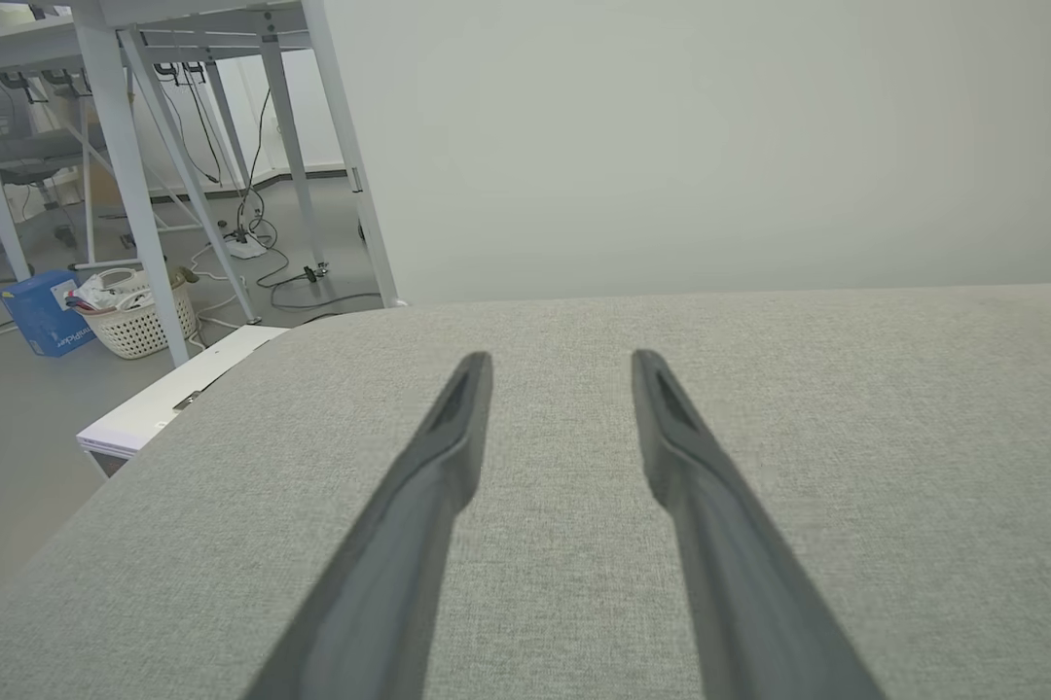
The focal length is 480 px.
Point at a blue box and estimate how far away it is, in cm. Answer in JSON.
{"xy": [42, 311], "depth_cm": 122.7}
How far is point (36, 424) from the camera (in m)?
1.045
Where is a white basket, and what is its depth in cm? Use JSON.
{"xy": [129, 316], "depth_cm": 115.8}
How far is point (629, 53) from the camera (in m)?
0.556
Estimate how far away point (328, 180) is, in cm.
271.7
